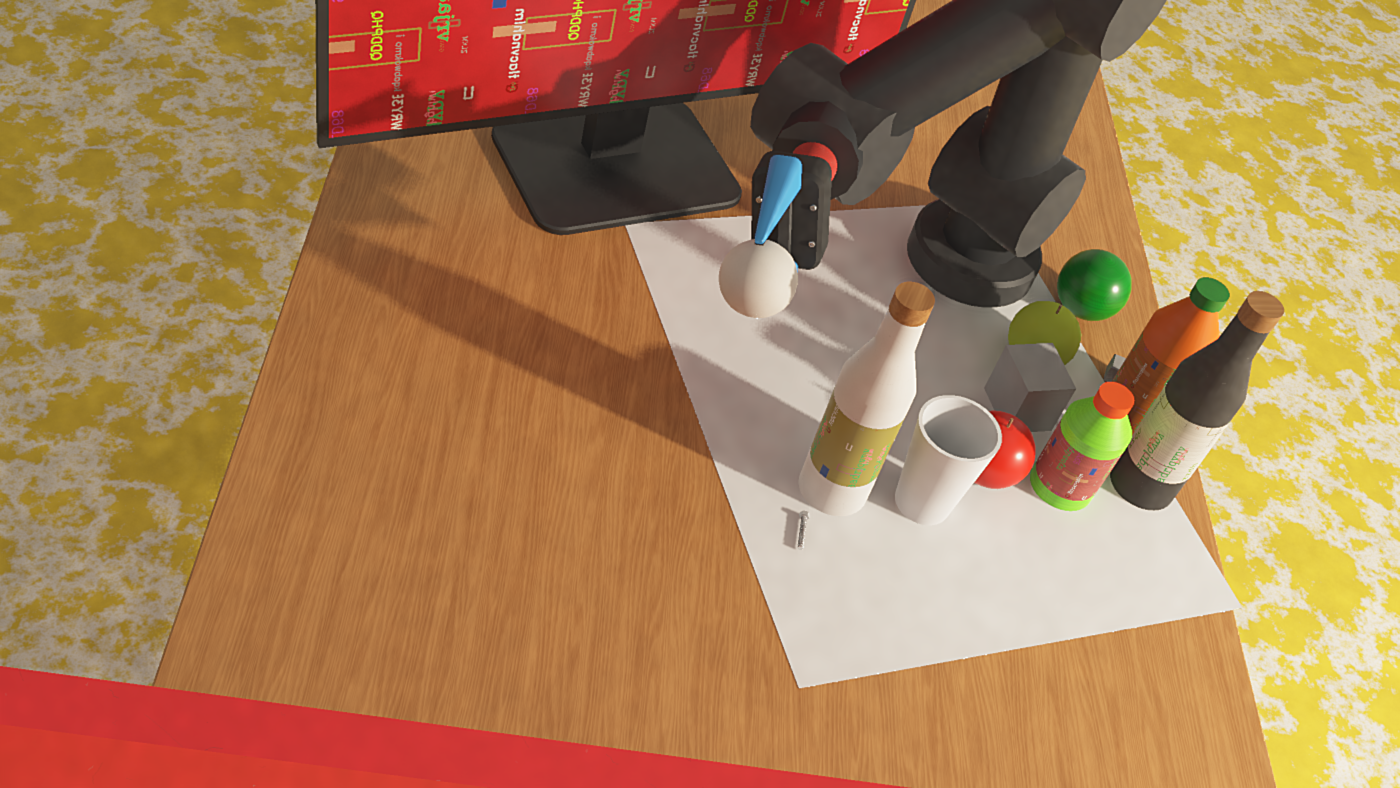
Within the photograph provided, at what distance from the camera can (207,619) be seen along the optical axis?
1015 mm

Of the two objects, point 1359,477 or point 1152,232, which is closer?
point 1359,477

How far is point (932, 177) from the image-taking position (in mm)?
1355

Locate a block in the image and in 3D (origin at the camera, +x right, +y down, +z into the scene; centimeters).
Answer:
[1031, 385], at (29.1, -0.7, 125.1)

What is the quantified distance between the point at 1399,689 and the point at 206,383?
1.717 m

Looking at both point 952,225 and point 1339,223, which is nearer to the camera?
point 952,225

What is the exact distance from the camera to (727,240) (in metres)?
1.388

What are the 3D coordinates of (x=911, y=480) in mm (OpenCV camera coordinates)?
(174, 71, 1170)

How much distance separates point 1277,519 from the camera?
2.177 meters

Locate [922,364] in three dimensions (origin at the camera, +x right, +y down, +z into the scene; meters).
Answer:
(0.207, -0.027, 1.327)

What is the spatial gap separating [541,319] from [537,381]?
0.074 m

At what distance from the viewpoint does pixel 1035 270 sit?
4.577 ft

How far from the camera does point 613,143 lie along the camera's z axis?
4.631ft

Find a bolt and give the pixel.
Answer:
(802, 530)

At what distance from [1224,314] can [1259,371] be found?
133mm

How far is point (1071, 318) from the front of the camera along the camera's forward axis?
1319 mm

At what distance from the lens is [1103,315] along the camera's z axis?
1.379m

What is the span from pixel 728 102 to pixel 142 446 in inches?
35.98

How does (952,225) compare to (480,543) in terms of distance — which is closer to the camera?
(480,543)
